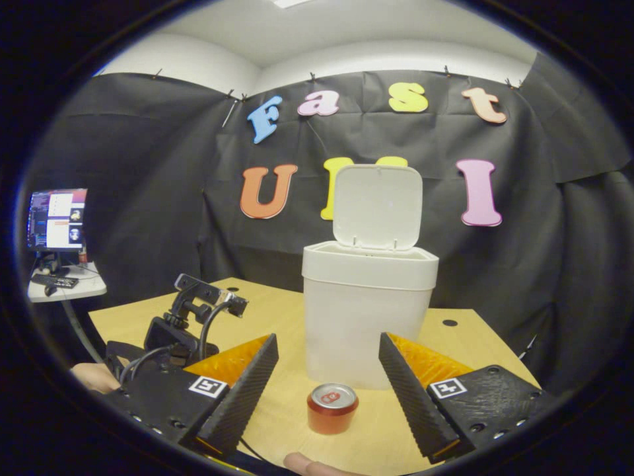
### Give the 3D distance separating the point at 437,102 and the point at 256,118. (in inches)
39.6 inches

### Do you think the point at 264,354 or the point at 275,395 is closer to the camera?
The point at 264,354

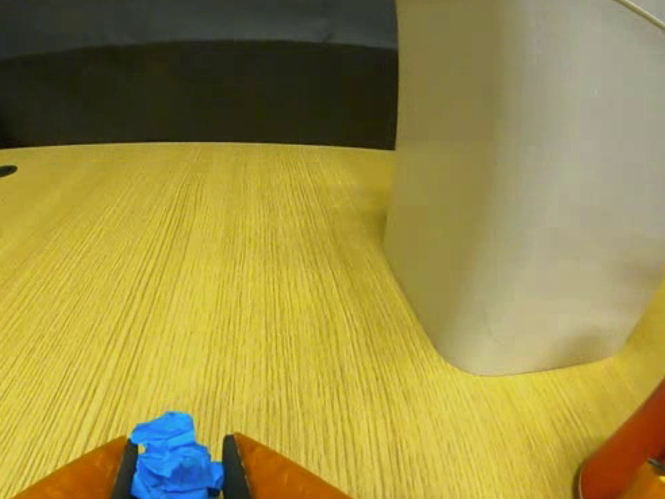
### Give the 3D distance separating the point at 169,317 and the point at 488,379. (in inches)
7.8 inches

### Do you think the point at 275,440 or the point at 277,250 is closer to the camera?
The point at 275,440

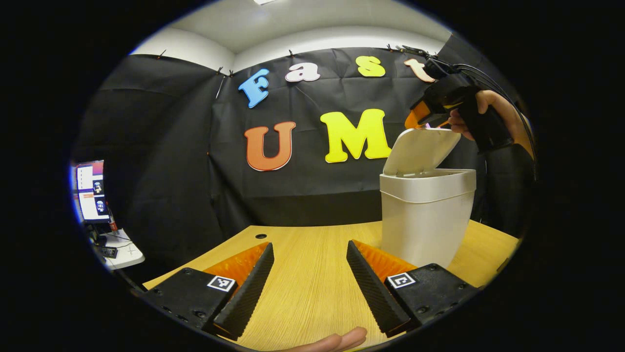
### Give the 3D distance separating the point at 335,168 and the point at 288,237. (in inches)
16.2 inches

